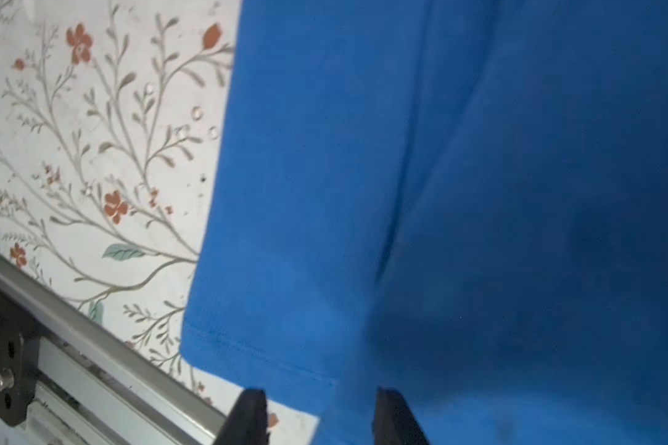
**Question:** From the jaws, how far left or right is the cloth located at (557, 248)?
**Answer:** 6.7 centimeters to the right

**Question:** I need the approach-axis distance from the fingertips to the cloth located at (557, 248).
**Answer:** 3.2 centimeters

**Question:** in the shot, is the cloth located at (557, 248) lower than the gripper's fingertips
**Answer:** no

